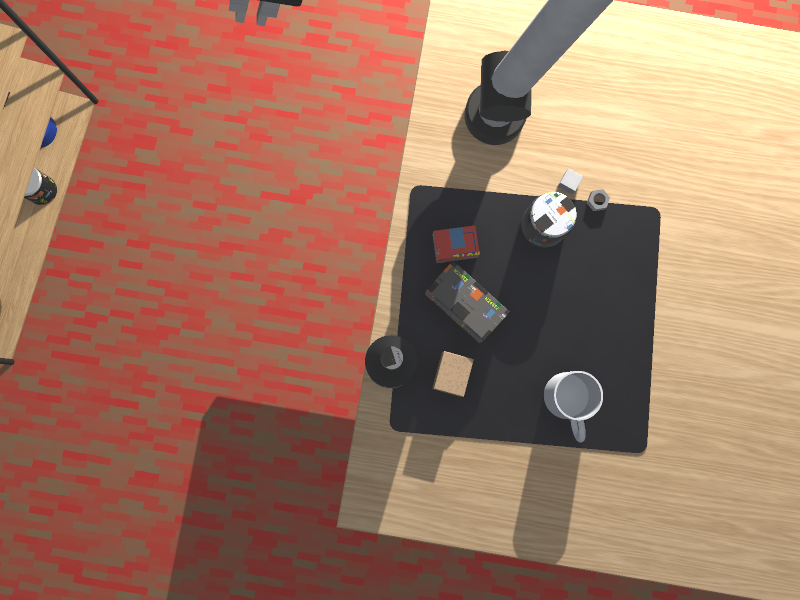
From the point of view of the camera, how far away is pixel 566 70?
1553 mm

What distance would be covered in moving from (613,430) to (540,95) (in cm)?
58.5

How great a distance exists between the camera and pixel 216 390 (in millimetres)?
2162

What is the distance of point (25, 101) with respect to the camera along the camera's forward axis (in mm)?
2006

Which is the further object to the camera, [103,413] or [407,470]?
[103,413]

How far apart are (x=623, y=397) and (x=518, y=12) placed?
68.9 cm

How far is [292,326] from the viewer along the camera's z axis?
2182 millimetres

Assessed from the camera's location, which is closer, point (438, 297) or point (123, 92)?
point (438, 297)

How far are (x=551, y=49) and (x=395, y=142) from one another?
3.589ft

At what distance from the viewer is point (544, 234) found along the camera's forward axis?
1426mm

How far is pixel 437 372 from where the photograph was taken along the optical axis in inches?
57.31

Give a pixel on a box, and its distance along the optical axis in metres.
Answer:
[466,302], 1.429 metres

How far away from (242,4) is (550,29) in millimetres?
390

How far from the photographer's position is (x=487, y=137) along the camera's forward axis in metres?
1.50

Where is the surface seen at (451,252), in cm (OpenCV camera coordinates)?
(8.5, -7.8, 147.4)

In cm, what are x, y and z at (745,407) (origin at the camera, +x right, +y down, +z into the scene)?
(57.8, 18.0, 149.6)

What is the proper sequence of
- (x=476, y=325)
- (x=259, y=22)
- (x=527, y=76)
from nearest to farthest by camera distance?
(x=259, y=22) → (x=527, y=76) → (x=476, y=325)

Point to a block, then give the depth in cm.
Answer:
[570,181], 150.2 cm

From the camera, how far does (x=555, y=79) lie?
5.087 ft
